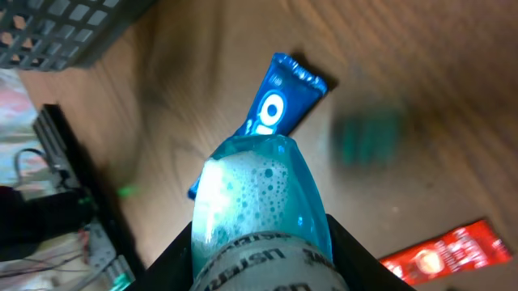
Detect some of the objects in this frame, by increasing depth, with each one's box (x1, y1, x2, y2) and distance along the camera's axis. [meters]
- red snack bar: [380, 220, 512, 285], 0.206 m
- blue snack bar: [188, 53, 328, 200], 0.247 m
- gray plastic basket: [0, 0, 154, 71], 0.303 m

